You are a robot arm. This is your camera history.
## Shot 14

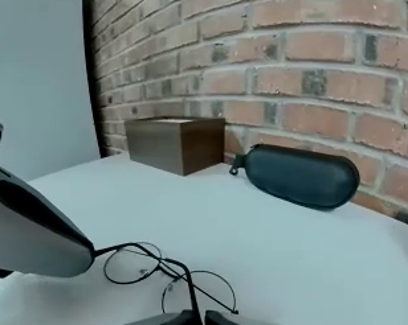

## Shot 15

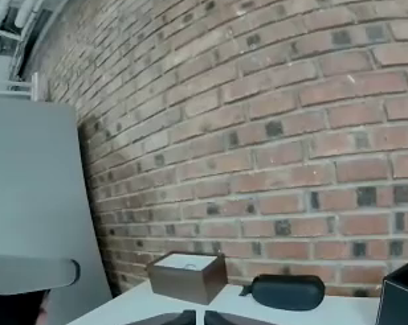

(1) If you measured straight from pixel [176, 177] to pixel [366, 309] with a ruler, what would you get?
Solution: ~23.4 inches
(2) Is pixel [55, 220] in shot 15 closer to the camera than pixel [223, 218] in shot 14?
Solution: Nope
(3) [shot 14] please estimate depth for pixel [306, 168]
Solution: ~9.5 inches
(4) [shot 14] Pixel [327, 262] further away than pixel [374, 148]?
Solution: Nope
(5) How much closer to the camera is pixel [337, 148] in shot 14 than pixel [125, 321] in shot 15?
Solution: 2.9 inches
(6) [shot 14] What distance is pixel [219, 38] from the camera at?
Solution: ~15.4 inches
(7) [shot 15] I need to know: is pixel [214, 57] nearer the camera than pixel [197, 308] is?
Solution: Nope
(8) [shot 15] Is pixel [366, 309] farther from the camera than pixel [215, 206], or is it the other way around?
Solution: Pixel [215, 206]
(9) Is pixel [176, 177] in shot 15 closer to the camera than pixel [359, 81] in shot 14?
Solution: Nope
